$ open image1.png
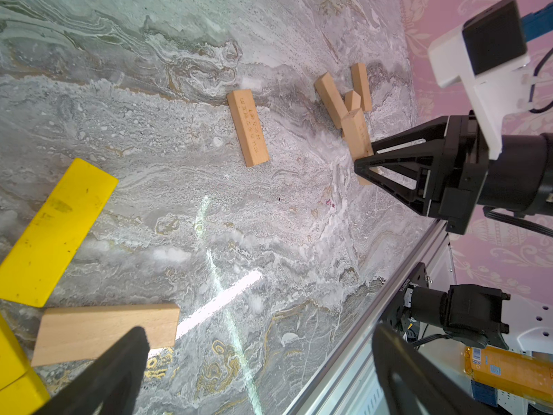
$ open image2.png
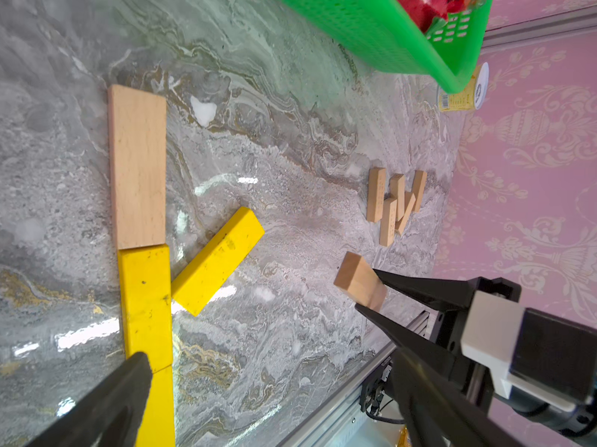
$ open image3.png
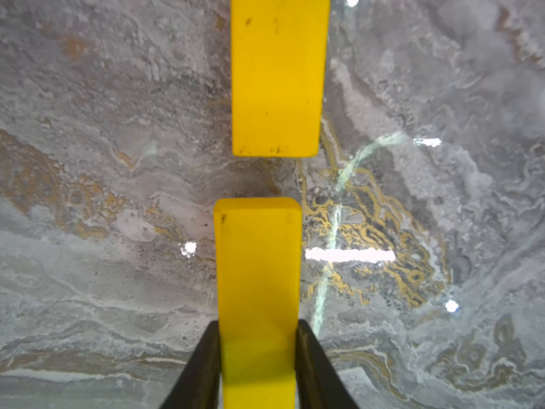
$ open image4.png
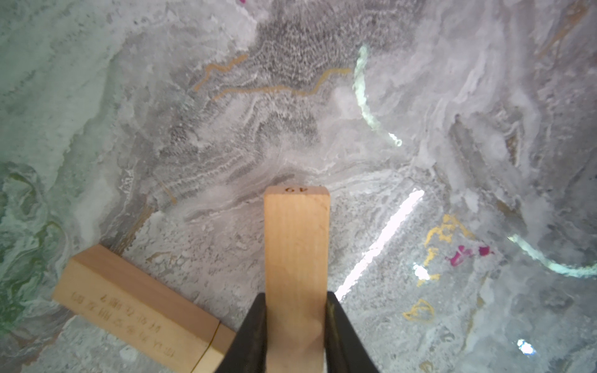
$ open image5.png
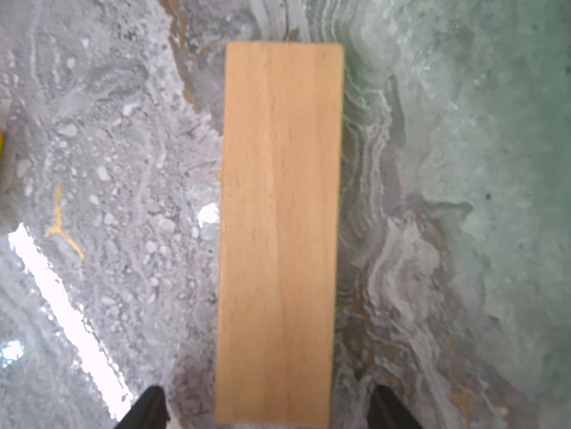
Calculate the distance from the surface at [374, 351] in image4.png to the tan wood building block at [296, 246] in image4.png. ~8.8 cm
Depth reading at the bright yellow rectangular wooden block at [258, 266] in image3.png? ~7.8 cm
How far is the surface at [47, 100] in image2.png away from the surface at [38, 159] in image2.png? ~3.0 cm
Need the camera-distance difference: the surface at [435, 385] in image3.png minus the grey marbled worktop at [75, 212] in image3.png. ~4.6 cm
